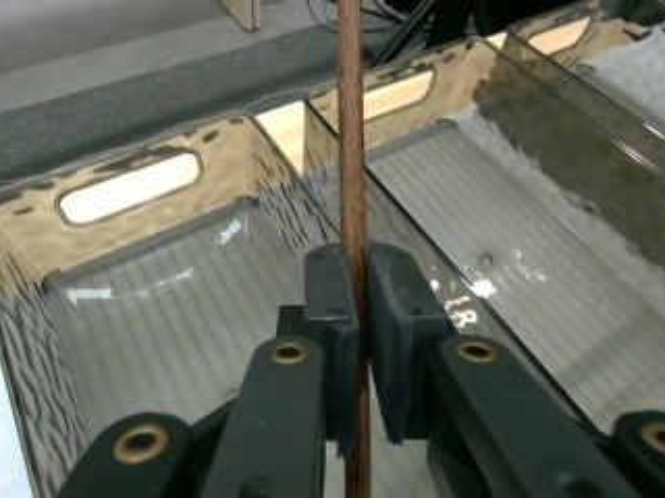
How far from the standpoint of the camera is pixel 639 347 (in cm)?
28.5

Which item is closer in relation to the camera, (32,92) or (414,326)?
(414,326)

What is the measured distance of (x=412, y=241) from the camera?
0.237 meters

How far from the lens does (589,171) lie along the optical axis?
31.4cm

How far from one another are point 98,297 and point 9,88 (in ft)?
5.002

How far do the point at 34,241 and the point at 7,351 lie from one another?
0.328 ft

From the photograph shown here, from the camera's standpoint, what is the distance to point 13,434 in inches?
9.02

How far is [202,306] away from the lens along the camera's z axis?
279mm

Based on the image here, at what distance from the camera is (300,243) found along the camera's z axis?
11.06 inches

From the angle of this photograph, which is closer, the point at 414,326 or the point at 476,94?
the point at 414,326

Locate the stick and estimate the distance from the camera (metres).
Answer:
(352, 156), 0.105 metres

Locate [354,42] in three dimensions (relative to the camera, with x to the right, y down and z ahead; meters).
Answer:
(0.005, -0.053, 0.115)

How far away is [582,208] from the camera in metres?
0.327

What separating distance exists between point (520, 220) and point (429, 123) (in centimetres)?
11.5

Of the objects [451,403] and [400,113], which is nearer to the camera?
[451,403]

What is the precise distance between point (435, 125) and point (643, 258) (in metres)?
0.184

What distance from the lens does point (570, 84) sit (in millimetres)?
315

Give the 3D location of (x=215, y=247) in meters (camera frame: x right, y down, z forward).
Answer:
(-0.080, -0.001, 0.305)
